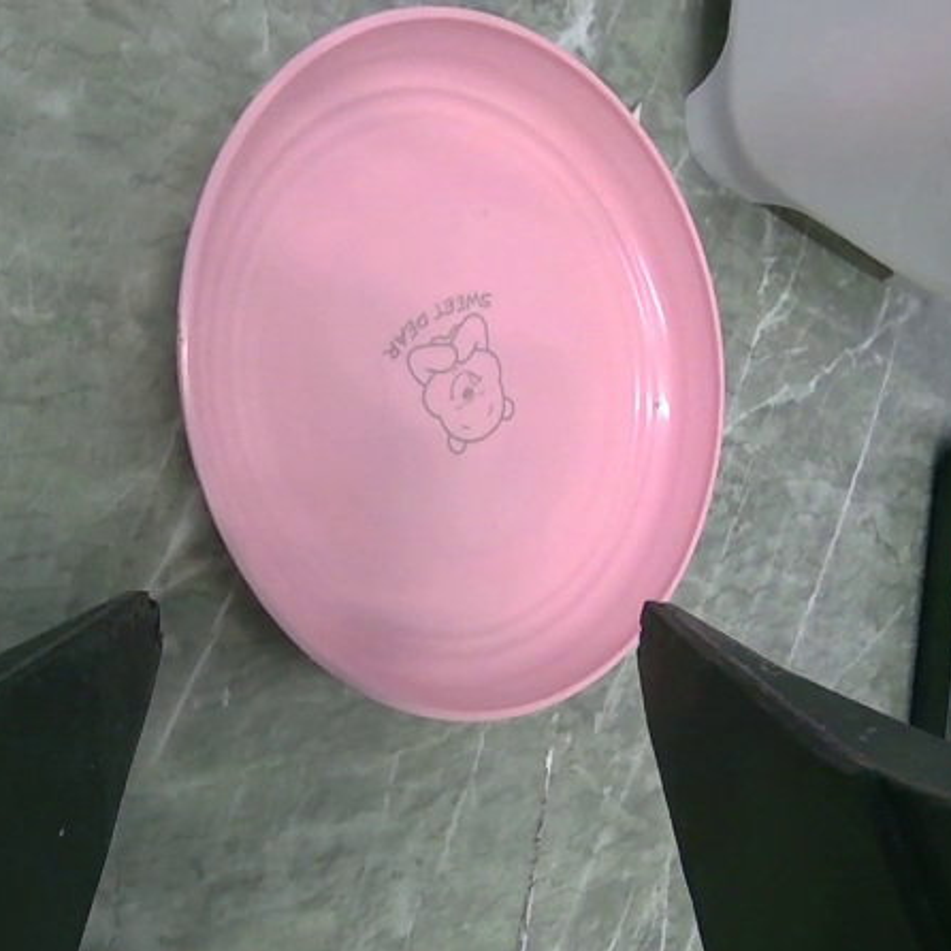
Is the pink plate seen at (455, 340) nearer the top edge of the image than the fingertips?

Yes.

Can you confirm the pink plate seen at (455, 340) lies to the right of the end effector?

Yes

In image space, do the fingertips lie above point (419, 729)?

Yes.

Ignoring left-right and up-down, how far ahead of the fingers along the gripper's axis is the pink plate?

It's 12.9 cm.

